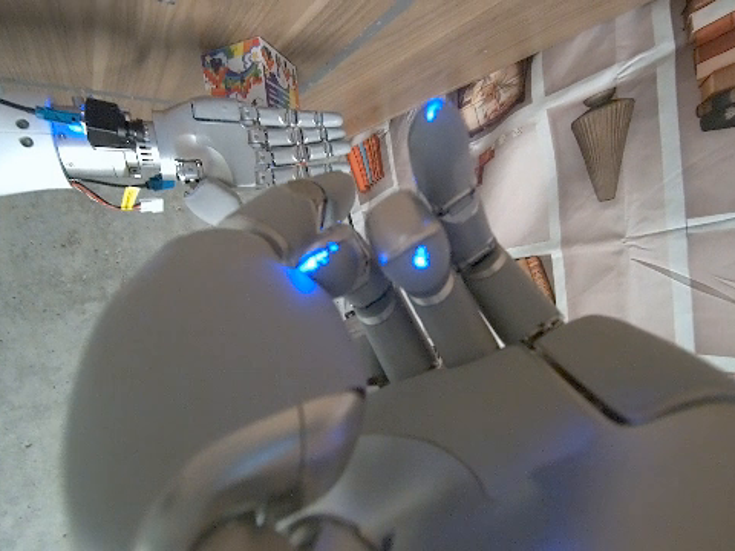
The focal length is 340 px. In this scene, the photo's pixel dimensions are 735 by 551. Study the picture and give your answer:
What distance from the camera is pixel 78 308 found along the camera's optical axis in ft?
2.921

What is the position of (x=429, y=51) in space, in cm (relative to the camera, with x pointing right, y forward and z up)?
(8.8, 48.7, 29.1)

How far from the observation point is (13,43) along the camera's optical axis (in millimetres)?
386

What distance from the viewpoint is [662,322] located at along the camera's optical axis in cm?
43.7

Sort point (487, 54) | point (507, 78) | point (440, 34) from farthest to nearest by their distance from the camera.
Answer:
point (507, 78) → point (487, 54) → point (440, 34)

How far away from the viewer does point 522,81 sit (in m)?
0.546

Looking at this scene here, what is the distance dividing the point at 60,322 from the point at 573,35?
119.7 cm

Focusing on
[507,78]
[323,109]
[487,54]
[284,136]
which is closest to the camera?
[284,136]

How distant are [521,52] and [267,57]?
1.207 ft

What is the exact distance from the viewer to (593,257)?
1.624 feet

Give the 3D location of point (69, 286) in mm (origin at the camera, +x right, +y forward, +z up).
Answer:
(-746, 876, -28)

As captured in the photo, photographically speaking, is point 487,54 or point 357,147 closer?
point 487,54

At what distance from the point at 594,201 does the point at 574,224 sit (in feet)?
0.130

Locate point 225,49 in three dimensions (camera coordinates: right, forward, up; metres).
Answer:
(-0.171, 0.423, 0.250)

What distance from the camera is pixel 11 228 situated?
806 mm

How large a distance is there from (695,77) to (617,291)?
0.247 metres

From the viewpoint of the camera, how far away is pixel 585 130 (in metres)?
0.487

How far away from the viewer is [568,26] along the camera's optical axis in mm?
453

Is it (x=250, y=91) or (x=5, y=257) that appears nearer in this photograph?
(x=250, y=91)

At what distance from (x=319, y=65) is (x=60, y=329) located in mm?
886

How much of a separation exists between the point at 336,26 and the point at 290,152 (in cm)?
14.7

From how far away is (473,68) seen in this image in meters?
0.549

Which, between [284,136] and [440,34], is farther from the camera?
[440,34]
